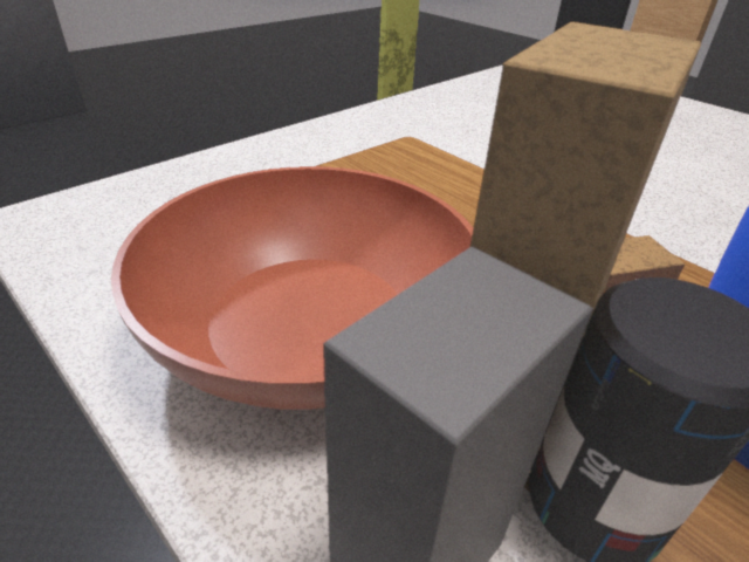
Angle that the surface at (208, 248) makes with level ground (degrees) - 48 degrees
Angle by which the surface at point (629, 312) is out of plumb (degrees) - 90 degrees
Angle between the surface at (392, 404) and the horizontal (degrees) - 89 degrees
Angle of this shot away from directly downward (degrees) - 52 degrees
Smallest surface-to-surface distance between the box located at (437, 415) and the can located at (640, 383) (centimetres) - 2.2 cm
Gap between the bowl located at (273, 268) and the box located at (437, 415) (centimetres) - 2.9 cm
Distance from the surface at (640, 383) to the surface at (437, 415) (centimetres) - 9.3 cm
